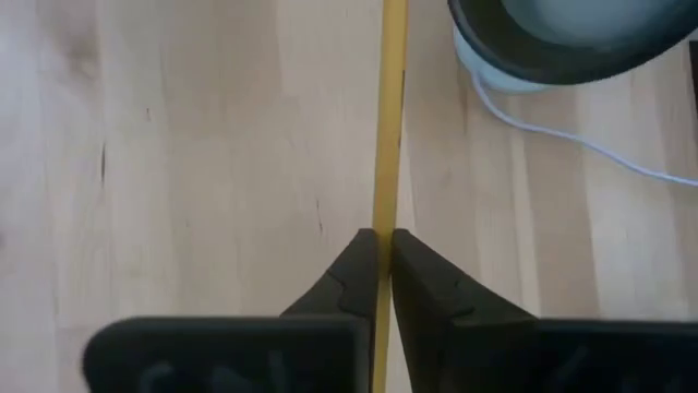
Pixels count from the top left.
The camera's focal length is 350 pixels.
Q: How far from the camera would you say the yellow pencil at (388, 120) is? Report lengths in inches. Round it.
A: 4 inches
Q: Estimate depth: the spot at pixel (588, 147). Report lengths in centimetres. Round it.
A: 28 centimetres
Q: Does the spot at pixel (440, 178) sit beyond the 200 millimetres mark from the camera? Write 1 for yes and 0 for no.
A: 1
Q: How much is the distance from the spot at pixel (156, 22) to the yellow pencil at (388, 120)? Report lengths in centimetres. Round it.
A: 27 centimetres
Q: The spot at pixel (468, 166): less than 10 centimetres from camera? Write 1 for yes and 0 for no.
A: 0
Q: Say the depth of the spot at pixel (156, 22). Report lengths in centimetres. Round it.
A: 28 centimetres
